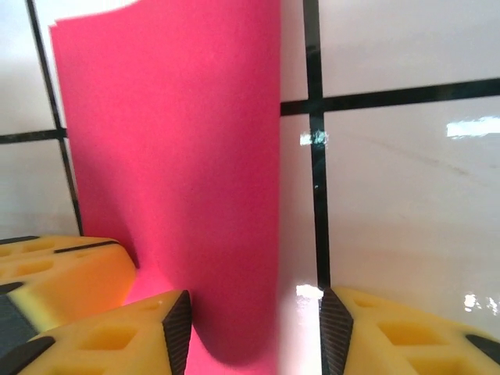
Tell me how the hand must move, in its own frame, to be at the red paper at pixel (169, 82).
left by 2.7cm, then up by 6.0cm, then forward by 3.1cm
